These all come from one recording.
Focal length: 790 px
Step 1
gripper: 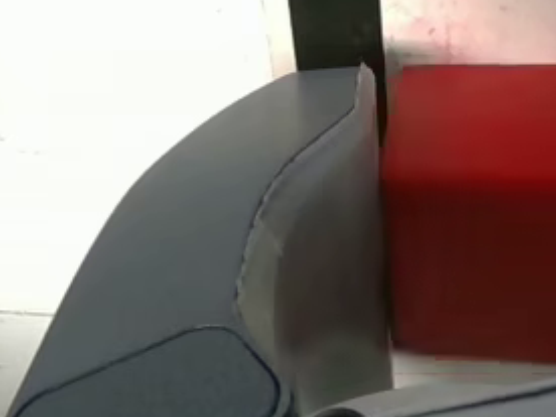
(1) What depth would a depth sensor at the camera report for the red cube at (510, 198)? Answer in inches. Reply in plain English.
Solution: Somewhere near 5 in.
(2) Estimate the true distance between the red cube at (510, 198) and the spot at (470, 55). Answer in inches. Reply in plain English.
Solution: Close to 2 in.
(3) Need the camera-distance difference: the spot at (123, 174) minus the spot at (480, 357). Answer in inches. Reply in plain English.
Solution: The spot at (123, 174) sits 2 in further back.
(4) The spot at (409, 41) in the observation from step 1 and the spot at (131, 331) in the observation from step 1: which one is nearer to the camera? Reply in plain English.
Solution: It looks like the spot at (131, 331) in the observation from step 1 is nearer.
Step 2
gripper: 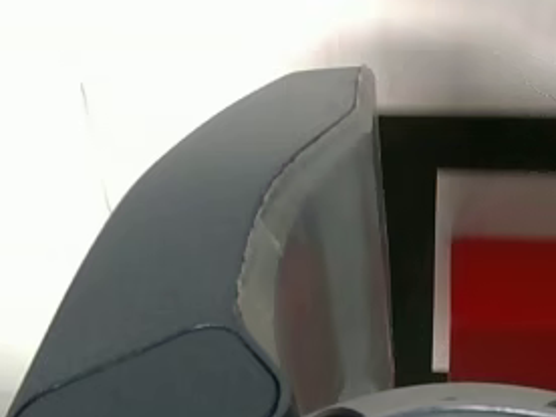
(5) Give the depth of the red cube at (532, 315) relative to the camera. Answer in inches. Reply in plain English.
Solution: Roughly 7 in from the viewpoint.
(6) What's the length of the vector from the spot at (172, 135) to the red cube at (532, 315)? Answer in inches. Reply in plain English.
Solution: Around 4 in, point to point.
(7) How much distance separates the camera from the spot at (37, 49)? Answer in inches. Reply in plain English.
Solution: It's roughly 9 in from the lens.
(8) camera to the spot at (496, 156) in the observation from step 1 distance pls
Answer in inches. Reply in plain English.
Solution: Around 5 in.
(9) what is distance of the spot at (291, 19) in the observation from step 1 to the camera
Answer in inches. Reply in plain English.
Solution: 6 in, roughly.
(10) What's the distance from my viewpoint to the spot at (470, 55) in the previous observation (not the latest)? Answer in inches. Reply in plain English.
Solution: Estimated at 6 in.
